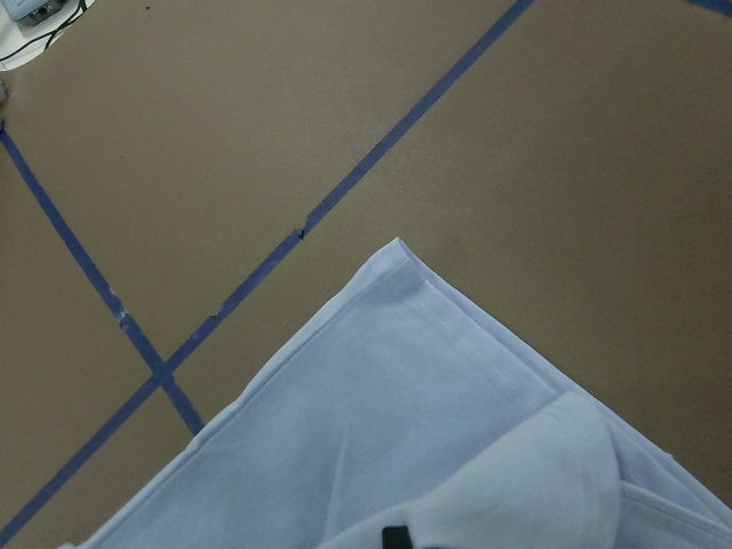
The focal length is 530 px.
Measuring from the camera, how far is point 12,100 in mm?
527

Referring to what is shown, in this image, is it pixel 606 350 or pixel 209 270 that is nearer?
pixel 606 350

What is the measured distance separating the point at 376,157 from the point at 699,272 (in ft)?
0.646

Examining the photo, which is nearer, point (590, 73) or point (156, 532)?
point (156, 532)

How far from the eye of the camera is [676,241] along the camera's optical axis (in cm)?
26.9

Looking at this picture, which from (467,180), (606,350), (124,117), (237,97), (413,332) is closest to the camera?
(606,350)

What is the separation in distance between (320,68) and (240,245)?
0.152 meters

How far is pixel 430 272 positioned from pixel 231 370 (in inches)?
5.29

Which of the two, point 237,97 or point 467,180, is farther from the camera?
point 237,97

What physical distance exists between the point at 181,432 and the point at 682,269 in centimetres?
29.0

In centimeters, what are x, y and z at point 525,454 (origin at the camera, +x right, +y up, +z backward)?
(6.6, -7.6, -22.0)

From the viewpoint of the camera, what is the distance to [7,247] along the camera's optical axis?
1.441 ft

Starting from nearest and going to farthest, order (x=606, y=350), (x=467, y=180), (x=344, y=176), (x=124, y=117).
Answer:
(x=606, y=350) < (x=467, y=180) < (x=344, y=176) < (x=124, y=117)

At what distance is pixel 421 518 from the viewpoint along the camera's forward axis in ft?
0.663

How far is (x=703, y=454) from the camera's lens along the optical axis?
0.229 m

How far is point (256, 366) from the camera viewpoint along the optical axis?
31.8 centimetres

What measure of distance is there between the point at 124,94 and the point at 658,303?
0.451 metres

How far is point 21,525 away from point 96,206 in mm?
231

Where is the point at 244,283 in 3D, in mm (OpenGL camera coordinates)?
(-80, -7, -345)

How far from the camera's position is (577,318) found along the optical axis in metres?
0.269

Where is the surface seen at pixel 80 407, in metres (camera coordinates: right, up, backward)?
(-0.189, -0.089, -0.348)

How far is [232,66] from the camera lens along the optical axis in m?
0.436

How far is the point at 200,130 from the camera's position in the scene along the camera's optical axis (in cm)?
41.8
